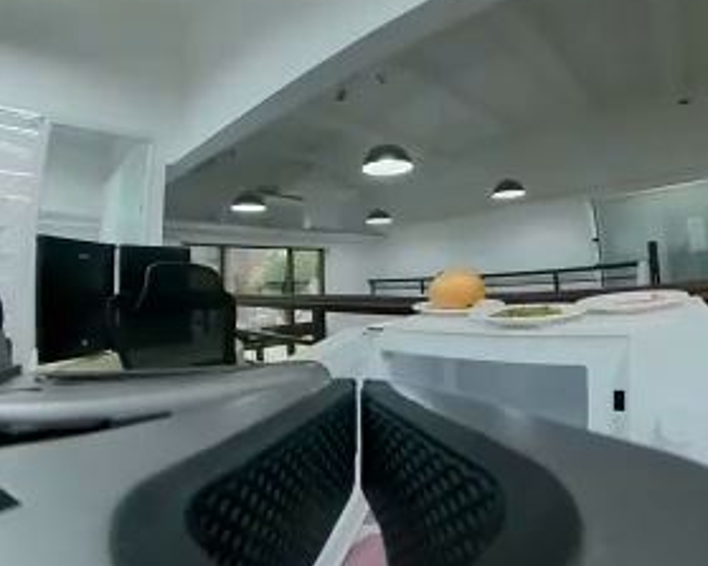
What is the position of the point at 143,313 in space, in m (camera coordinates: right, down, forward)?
(-0.706, 0.122, 1.221)

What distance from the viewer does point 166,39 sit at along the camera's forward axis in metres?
3.01

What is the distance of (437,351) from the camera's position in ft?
1.61

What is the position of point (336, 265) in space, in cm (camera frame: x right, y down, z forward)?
(-33.4, -32.6, 720.4)

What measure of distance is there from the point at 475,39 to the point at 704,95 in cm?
371.0

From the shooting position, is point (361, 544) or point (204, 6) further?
point (204, 6)

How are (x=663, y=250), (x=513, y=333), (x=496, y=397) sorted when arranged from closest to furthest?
1. (x=513, y=333)
2. (x=496, y=397)
3. (x=663, y=250)

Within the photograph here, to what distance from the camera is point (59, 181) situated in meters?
2.79

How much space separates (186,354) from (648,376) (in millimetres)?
1401

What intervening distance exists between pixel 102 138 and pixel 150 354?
8.618 feet

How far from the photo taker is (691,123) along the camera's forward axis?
3.98 meters

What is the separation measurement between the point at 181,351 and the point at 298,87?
1.50m

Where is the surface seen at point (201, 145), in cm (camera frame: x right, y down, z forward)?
(-122.0, -105.1, 277.9)

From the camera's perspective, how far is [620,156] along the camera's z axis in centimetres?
474.5

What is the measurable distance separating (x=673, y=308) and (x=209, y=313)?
142.6cm

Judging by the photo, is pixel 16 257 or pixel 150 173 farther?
pixel 150 173

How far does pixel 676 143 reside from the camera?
4210 millimetres

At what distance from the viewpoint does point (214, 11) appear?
8.787 ft

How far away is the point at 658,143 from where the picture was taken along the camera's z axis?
4376 mm

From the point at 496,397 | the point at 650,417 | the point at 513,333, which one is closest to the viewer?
the point at 650,417

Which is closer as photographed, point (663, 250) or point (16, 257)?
point (16, 257)

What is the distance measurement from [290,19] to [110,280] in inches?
69.27

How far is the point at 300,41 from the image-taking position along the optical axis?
1840mm
